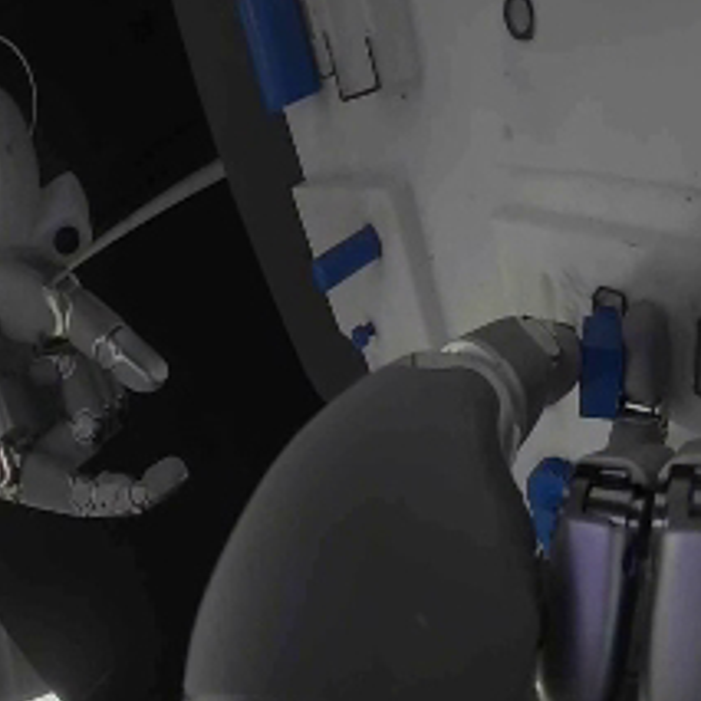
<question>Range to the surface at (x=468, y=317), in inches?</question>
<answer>That's 8 inches.</answer>
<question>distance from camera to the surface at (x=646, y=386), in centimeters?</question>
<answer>10 centimeters.</answer>
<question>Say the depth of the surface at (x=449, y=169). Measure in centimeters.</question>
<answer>I'd estimate 17 centimeters.</answer>
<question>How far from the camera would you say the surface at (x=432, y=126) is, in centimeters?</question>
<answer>Depth: 17 centimeters.</answer>
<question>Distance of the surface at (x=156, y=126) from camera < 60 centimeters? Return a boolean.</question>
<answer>False</answer>
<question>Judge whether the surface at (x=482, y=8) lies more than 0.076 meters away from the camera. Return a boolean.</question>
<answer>True</answer>
